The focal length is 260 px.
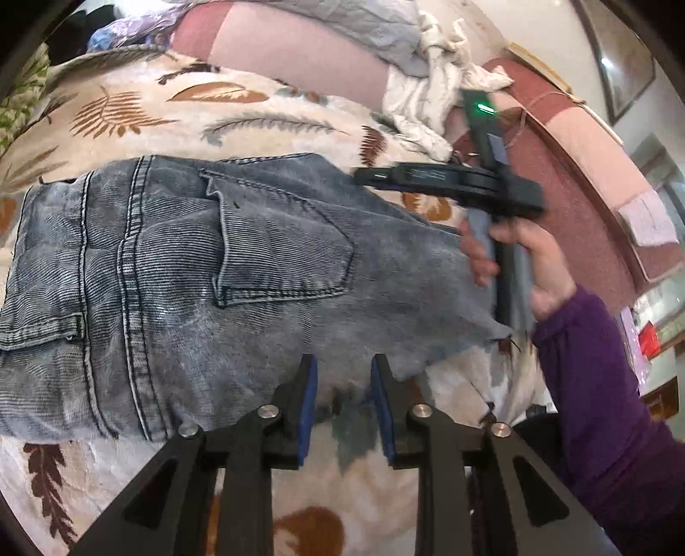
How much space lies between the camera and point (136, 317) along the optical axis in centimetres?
9.3

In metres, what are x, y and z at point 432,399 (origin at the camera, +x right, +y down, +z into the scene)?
(0.078, 0.090, 0.202)

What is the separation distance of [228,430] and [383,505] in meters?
0.142

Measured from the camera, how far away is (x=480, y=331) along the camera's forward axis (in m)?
0.266

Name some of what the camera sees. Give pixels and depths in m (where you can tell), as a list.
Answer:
- maroon headboard (577, 205)
- crumpled white cloth (433, 94): 0.498 m

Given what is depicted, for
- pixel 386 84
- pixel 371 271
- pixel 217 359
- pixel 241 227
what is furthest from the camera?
pixel 386 84

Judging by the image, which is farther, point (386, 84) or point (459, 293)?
point (386, 84)

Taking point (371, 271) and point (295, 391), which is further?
point (371, 271)

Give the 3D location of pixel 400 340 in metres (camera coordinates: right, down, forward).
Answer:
(0.046, 0.036, 0.201)

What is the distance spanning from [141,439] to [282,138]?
1.131 feet

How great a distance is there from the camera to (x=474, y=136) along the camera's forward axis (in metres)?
0.155

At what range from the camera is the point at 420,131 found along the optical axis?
0.523 meters

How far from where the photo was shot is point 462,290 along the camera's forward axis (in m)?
0.272

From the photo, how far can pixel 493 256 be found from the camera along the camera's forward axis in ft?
0.645

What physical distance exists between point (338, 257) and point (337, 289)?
1.01 inches

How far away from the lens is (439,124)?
545mm

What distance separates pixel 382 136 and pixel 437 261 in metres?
0.375

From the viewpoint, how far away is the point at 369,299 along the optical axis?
0.657 feet
